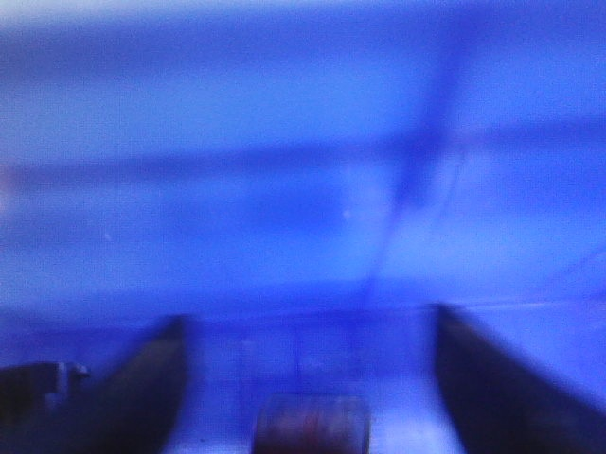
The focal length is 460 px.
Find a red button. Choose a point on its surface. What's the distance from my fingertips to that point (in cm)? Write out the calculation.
Where the fingertips would meet: pixel (309, 343), depth ≈ 11.7 cm
Red button: pixel (312, 424), depth ≈ 15.8 cm
Forward = object depth - fingertip depth = 15.8 - 11.7 = 4.1 cm
Right of the fingertips ≈ 0.1 cm
Down from the fingertips ≈ 3.9 cm
Distance = √(forward² + right² + down²) = √(4.1² + 0.1² + 3.9²) = 5.7 cm
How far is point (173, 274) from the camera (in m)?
0.113
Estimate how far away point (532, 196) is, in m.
0.085
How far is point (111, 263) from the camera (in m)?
0.103
